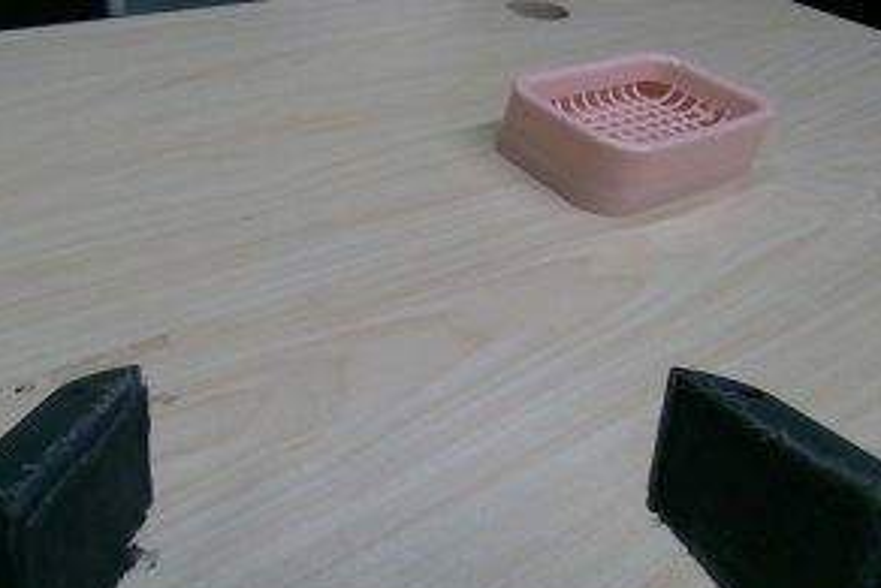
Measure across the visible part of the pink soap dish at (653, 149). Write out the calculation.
True size ≈ 13.2 cm
Edge pixels: (508, 158), (772, 107)
Apparent size = √((772 − 508)² + (158 − 107)²) = 269 px
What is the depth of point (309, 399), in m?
0.215
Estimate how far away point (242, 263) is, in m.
0.261
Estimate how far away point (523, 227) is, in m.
0.294
